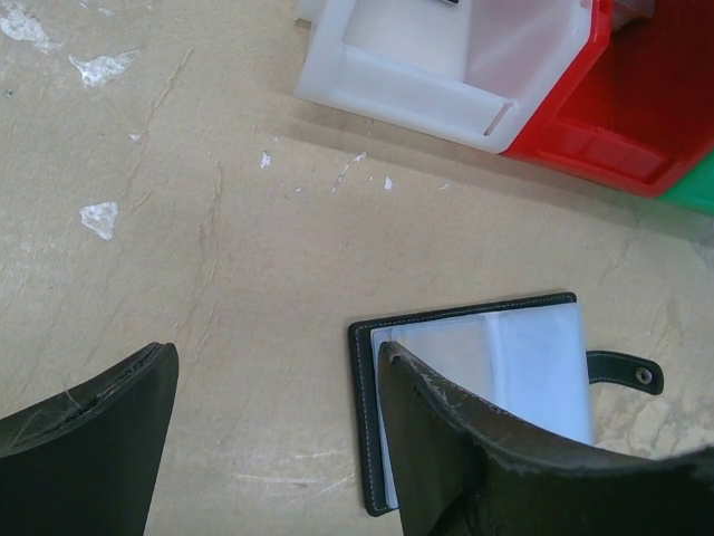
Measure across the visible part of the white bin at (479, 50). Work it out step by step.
Physical span ≈ 12.5 cm
Edges: (301, 76), (560, 76)
Span in the image = 560 − 301 = 259 px
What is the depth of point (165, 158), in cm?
23.0
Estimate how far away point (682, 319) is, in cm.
34.3
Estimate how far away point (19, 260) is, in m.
0.208
